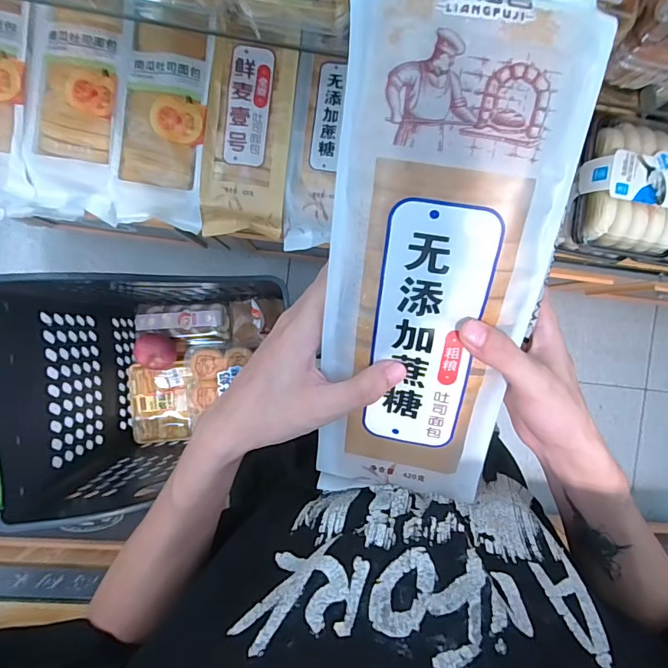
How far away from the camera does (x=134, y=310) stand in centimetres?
106.9

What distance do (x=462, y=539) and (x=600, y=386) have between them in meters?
1.346

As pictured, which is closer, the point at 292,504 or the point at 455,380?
the point at 455,380

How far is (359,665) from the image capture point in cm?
18.6

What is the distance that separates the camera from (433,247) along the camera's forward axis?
0.218 meters

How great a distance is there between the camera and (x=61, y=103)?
63.1cm

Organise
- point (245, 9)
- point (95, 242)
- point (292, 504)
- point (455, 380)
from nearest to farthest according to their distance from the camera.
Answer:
point (455, 380) < point (292, 504) < point (245, 9) < point (95, 242)

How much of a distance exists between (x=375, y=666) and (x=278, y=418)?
0.418 ft

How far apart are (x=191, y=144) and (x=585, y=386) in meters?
1.309

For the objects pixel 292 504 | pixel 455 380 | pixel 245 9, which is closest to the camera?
pixel 455 380

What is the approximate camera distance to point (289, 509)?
0.322 metres

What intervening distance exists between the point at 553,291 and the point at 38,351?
124.6cm

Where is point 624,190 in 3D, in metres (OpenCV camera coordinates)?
(0.426, -0.210, 0.605)

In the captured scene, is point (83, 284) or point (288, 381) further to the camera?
point (83, 284)

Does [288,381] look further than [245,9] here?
No

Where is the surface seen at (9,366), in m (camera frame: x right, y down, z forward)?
(-0.508, 0.050, 0.749)

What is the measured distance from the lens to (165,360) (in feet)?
3.324

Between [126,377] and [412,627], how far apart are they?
1011 millimetres

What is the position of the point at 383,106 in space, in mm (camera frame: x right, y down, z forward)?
(24, -105, 202)

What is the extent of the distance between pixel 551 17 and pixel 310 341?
19.2cm

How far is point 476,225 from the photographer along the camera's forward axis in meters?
0.212

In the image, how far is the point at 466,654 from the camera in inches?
7.51

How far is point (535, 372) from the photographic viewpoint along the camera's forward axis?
0.231 metres
